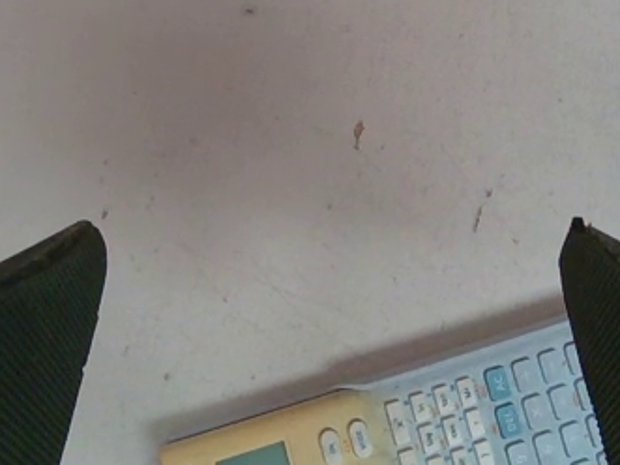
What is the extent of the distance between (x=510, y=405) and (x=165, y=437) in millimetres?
119

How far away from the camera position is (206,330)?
0.264 meters

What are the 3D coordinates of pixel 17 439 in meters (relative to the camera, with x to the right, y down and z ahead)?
(-0.043, 0.031, 0.115)

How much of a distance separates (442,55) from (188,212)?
11.8cm

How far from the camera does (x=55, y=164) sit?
0.262m

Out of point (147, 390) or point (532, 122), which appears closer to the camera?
point (147, 390)

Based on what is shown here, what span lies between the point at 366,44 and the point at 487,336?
0.121m

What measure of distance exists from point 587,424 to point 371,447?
0.258 ft

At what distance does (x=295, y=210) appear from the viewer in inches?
10.74

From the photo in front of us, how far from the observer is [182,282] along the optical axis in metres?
0.264

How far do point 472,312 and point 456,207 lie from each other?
0.040m

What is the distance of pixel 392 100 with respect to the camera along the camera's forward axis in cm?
28.3

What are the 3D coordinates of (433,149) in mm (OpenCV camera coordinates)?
(48, -33, 283)

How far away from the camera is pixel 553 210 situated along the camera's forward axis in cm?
28.8

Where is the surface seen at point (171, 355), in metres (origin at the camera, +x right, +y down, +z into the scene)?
(-0.048, 0.042, 0.262)

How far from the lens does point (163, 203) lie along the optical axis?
266 millimetres

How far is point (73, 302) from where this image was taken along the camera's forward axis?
0.445ft

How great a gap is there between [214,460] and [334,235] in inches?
3.41

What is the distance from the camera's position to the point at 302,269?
0.271 meters

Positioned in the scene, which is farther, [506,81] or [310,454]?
[506,81]

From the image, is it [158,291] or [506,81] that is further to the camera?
[506,81]
